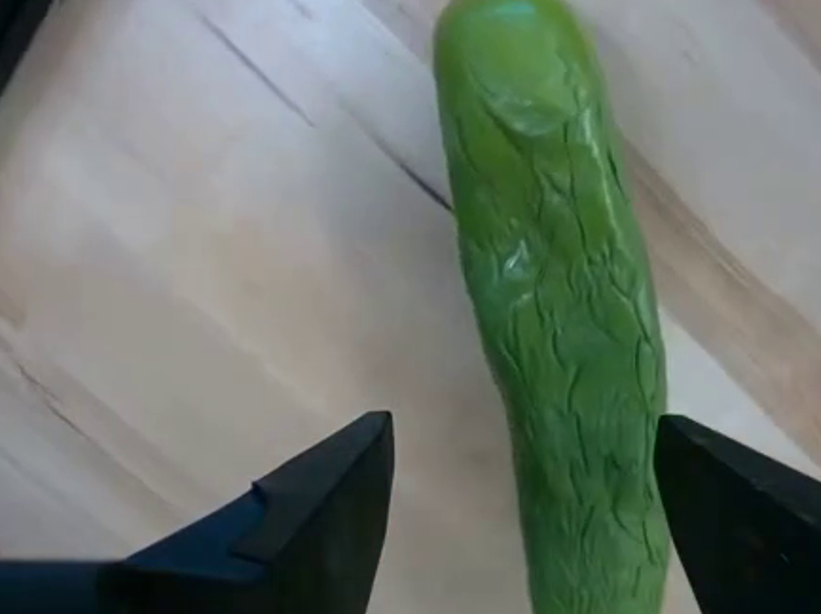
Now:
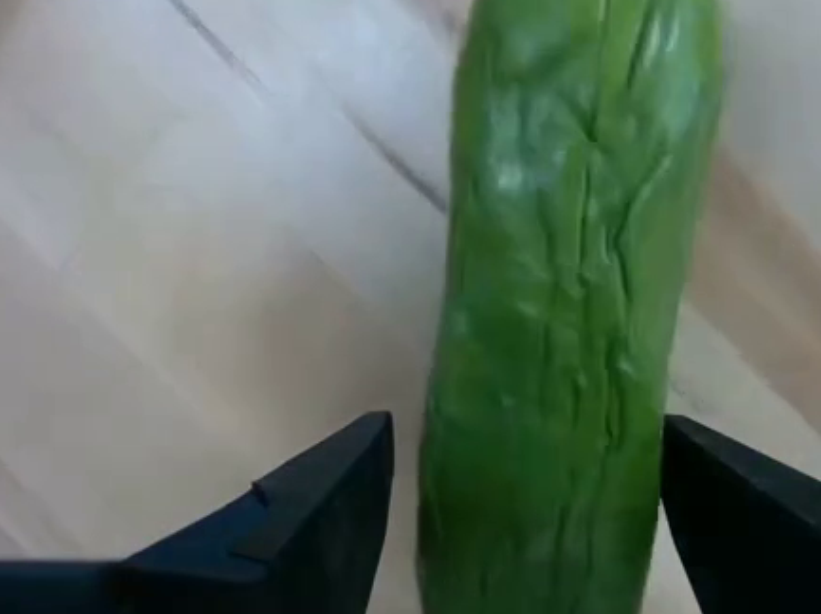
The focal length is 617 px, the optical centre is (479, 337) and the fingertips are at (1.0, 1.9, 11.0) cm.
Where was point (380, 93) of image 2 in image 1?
[378, 104]
